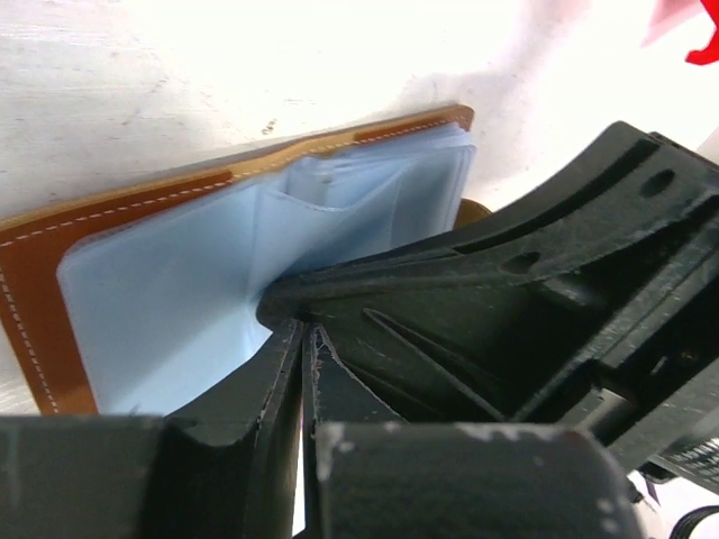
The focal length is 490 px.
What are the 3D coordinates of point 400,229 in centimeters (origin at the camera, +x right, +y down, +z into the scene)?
(1.4, -1.4, 17.7)

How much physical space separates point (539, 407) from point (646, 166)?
6.5cm

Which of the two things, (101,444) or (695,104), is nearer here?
(101,444)

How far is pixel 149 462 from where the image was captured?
0.033 meters

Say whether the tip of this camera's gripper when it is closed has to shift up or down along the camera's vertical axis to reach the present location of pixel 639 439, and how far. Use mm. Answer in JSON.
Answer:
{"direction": "down", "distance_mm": 22}

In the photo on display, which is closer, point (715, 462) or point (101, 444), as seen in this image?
point (101, 444)

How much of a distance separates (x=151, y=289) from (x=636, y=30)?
25.1cm

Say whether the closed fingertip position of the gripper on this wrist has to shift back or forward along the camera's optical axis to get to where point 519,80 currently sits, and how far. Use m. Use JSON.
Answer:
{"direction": "forward", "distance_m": 0.050}

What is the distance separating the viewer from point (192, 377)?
0.154 meters

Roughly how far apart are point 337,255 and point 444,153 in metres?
0.050

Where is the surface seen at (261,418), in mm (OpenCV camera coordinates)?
(-16, 23, 75)

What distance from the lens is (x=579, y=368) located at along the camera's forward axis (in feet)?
0.409

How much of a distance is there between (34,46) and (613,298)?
0.134 m

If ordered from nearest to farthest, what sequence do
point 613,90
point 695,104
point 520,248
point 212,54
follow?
point 212,54 → point 520,248 → point 613,90 → point 695,104

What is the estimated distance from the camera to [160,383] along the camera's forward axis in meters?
0.143

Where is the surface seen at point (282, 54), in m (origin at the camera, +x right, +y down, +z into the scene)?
(-0.019, -0.053, 0.119)

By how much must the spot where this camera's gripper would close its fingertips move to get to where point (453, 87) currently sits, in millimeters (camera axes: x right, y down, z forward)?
(50, -82, 23)

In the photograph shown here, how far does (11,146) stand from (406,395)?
0.398 feet

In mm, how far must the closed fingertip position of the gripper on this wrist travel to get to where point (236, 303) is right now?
23

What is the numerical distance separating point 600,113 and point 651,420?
201 millimetres

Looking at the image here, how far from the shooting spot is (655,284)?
0.112 metres

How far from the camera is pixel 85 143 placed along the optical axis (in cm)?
9.7

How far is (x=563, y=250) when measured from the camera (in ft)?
0.390

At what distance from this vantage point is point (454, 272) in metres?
0.133

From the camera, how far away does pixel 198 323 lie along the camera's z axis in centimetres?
14.2

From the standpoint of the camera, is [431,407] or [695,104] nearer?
[431,407]

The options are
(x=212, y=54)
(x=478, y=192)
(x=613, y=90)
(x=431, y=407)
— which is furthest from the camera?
(x=613, y=90)
